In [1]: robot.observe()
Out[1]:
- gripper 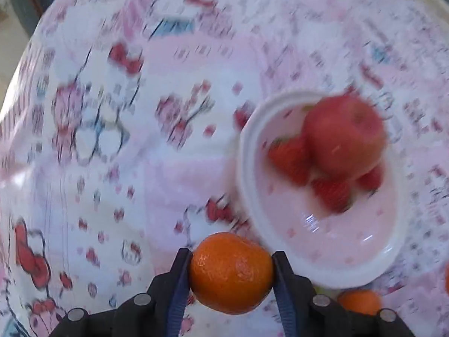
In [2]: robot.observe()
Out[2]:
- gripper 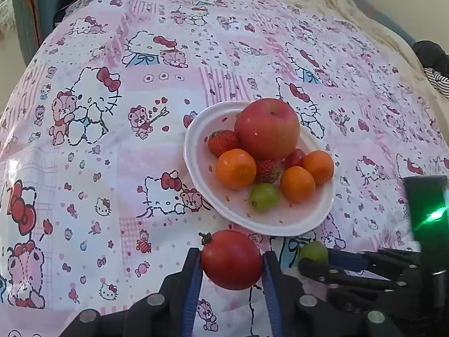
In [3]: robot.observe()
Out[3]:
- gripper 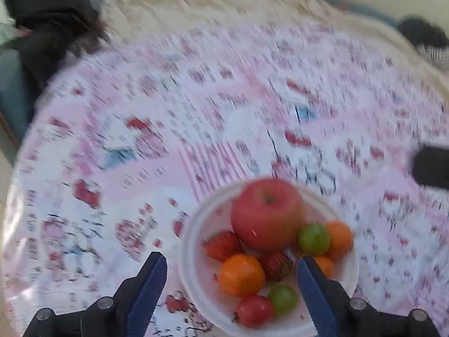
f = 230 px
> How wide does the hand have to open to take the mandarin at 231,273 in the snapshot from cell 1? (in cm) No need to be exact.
4 cm
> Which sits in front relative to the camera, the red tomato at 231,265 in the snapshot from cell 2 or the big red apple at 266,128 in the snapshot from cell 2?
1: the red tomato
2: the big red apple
1: the red tomato
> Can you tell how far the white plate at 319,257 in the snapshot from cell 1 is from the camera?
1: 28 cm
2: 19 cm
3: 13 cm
2: 19 cm
